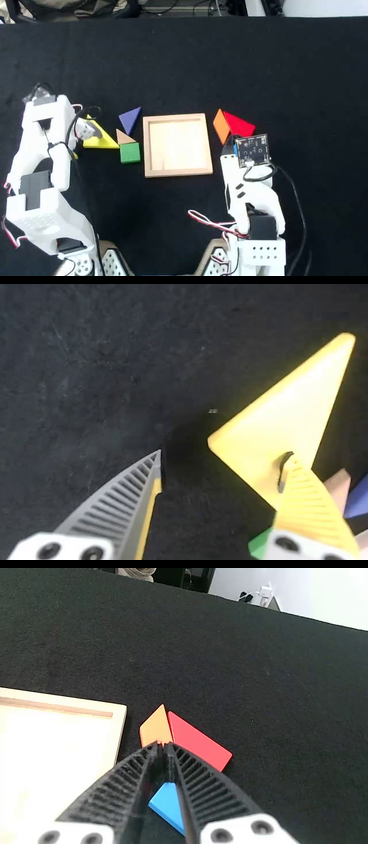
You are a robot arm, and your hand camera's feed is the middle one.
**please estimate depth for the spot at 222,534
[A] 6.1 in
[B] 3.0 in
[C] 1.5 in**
[A] 6.1 in

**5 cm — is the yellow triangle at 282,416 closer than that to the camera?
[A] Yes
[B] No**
[B] No

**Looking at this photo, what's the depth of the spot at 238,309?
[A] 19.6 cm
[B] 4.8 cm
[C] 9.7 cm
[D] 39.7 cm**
[C] 9.7 cm

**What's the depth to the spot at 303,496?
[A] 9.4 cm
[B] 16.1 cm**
[A] 9.4 cm

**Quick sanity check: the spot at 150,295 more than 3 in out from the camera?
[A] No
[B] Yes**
[B] Yes

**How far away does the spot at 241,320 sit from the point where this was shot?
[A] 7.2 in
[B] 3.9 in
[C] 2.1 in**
[B] 3.9 in

